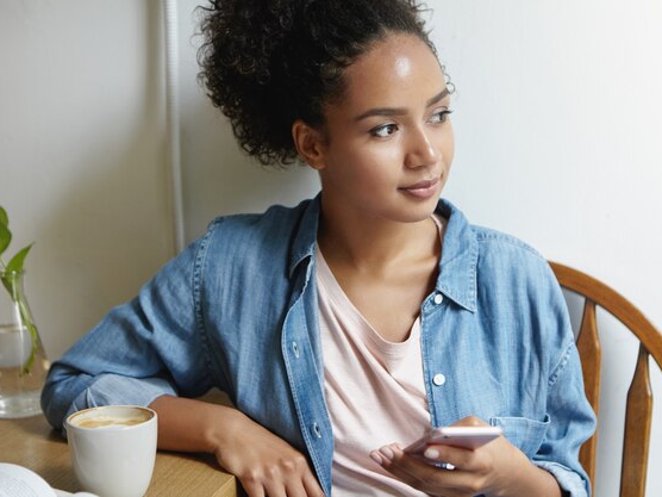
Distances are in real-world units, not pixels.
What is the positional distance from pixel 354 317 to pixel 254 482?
25 cm

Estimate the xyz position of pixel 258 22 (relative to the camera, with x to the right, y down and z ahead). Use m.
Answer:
(-0.09, -0.30, 1.11)

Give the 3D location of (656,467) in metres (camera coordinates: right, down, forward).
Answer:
(0.47, 0.32, 1.22)

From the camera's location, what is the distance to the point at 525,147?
47.6 inches

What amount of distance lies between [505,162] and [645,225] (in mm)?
213

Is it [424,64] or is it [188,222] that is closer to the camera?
[424,64]

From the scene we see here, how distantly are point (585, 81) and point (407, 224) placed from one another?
0.32 m

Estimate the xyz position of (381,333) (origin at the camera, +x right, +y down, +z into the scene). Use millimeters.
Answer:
(67, 111, 1115)

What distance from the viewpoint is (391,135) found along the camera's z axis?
1029 millimetres

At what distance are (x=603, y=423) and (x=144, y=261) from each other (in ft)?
2.52

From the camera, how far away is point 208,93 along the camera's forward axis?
1326 millimetres

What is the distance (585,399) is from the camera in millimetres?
1088

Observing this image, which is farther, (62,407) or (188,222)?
(188,222)

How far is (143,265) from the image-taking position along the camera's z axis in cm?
142

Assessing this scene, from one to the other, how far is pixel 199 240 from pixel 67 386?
26 centimetres

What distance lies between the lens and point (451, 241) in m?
1.12

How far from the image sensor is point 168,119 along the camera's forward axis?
4.44 feet

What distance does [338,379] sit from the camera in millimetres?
1096

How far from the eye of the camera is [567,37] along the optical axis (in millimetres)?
1172

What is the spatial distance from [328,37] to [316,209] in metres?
0.25

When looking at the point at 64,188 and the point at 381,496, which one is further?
the point at 64,188
